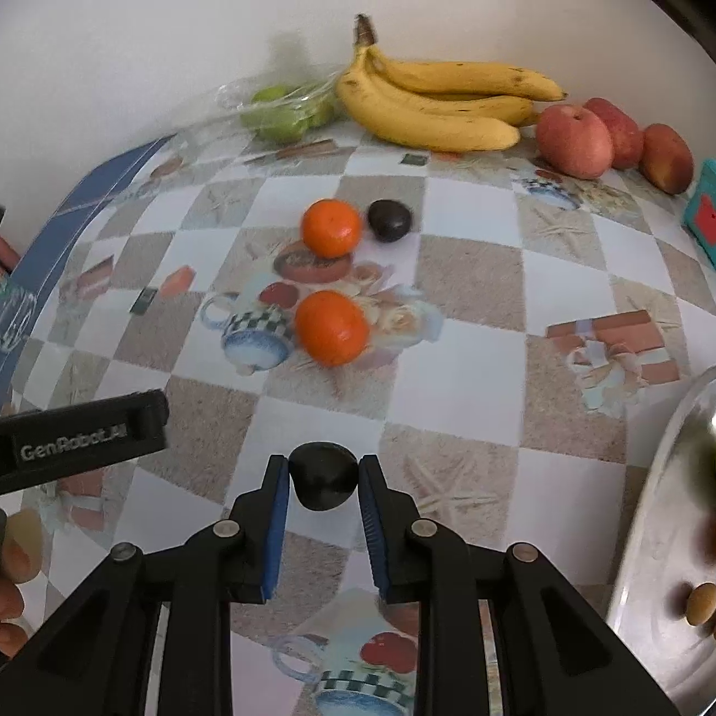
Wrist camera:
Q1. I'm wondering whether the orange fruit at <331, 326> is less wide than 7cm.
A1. yes

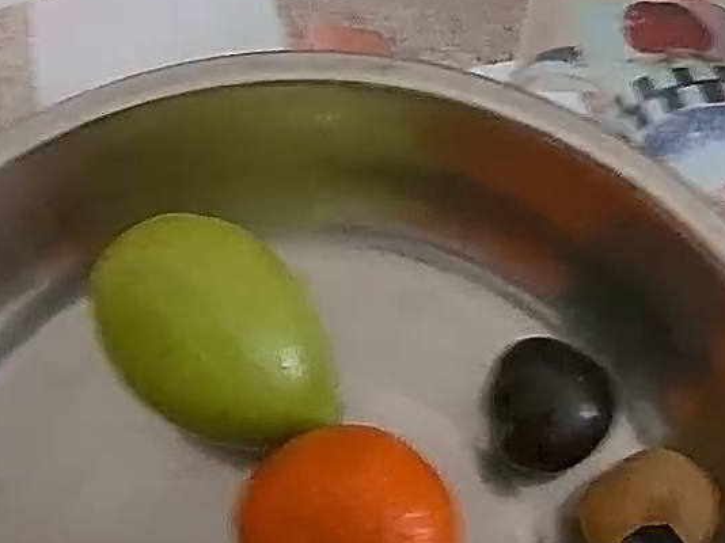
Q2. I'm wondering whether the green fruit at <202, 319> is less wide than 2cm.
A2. no

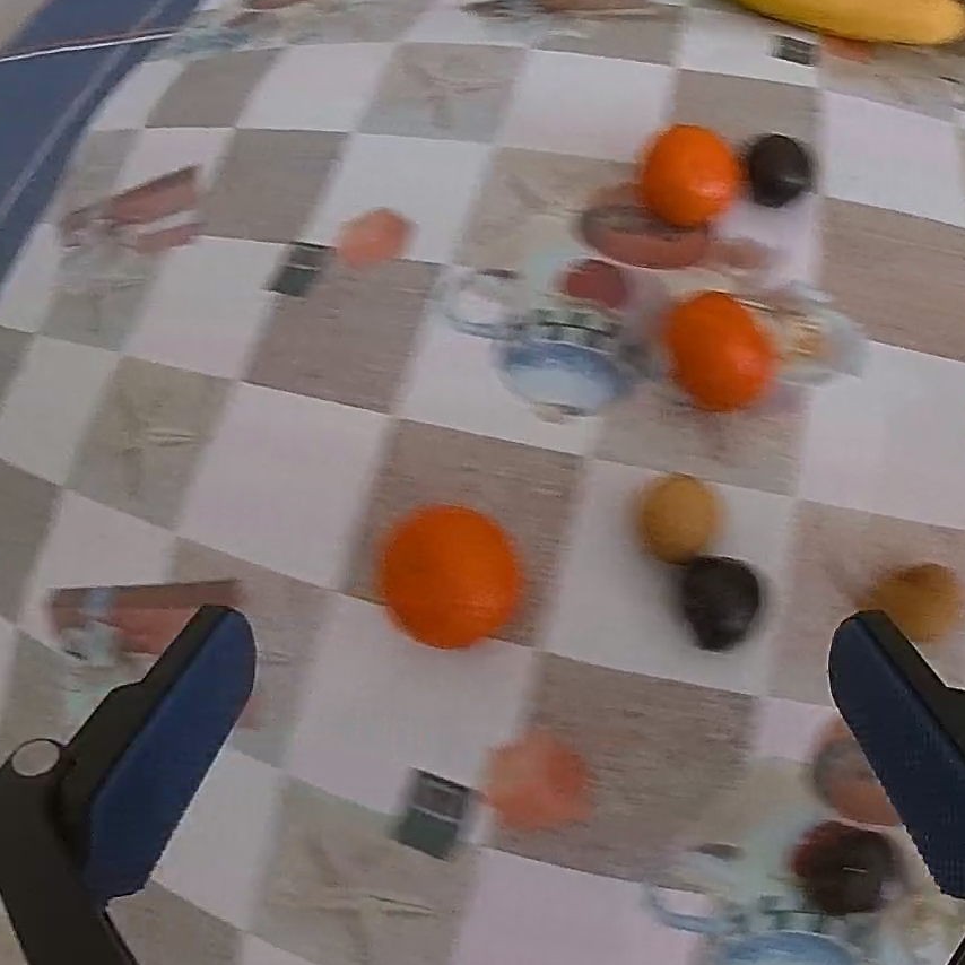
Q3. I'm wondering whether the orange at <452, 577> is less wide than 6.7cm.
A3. yes

